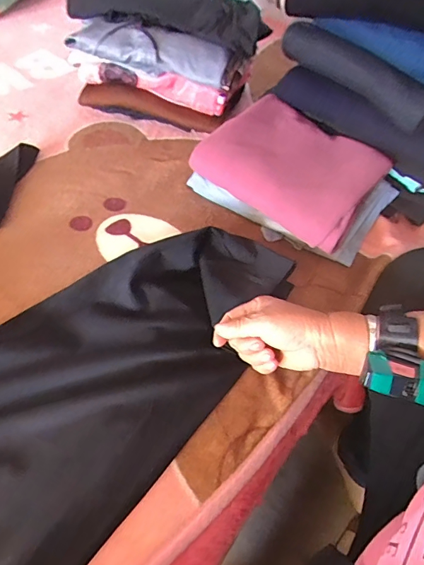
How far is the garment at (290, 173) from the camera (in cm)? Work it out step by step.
Edge pixels: (200, 141), (344, 232)
Actual size ≈ 23.8 cm
Size in pixels = √((344 − 200)² + (232 − 141)²) = 170 px
Focal length ≈ 420 px
Distance = focal length × actual size ÷ size in pixels = 420 × 23.8 ÷ 170 = 58.8 cm
